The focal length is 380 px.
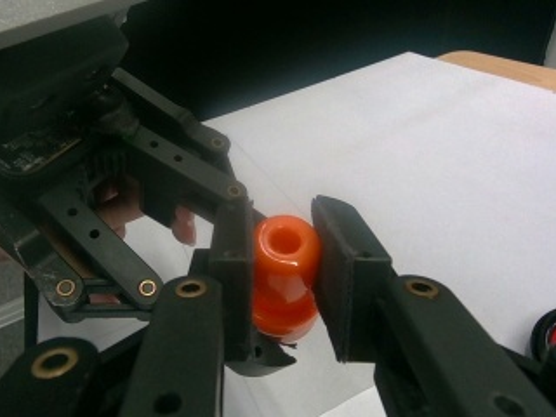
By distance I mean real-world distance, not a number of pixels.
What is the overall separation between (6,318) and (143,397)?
1.367 m

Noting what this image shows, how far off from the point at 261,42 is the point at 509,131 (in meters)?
0.325

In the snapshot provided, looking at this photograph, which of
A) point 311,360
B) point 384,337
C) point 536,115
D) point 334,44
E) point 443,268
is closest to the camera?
point 384,337

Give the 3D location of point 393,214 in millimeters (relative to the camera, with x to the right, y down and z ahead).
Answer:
(82, 4, 277)

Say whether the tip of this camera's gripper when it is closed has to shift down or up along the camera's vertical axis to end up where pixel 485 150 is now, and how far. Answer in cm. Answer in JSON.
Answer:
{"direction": "up", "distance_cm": 5.5}

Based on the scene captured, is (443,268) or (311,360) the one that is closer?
(311,360)

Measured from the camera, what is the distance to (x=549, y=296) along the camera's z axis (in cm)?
21.2

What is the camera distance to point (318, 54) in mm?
580

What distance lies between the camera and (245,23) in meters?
0.494

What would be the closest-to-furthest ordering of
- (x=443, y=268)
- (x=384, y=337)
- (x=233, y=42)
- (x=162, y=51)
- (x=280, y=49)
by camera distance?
1. (x=384, y=337)
2. (x=443, y=268)
3. (x=162, y=51)
4. (x=233, y=42)
5. (x=280, y=49)

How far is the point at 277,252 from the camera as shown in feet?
0.271

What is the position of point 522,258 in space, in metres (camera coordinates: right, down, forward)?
(0.144, 0.029, 0.234)

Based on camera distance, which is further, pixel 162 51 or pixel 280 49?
pixel 280 49

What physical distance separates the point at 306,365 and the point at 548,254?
0.521ft

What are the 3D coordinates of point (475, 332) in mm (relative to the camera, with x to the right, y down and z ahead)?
(30, 19, 59)

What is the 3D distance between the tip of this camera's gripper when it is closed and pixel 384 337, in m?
0.050

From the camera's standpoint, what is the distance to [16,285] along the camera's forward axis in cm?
119.4

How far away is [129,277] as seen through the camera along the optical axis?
0.111m

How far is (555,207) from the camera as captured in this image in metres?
0.264

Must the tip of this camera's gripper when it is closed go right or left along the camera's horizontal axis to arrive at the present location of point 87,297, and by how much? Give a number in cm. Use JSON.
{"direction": "left", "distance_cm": 5.8}

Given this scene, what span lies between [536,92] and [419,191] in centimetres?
20.3

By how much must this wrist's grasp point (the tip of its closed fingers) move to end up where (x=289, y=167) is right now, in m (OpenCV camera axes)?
(0.009, -0.043, 0.231)

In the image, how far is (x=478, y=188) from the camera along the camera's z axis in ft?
0.946

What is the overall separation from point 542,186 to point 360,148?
139mm

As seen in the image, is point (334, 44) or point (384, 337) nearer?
point (384, 337)

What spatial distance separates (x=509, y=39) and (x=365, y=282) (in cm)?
151.9

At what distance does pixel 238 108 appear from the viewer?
20.10 inches
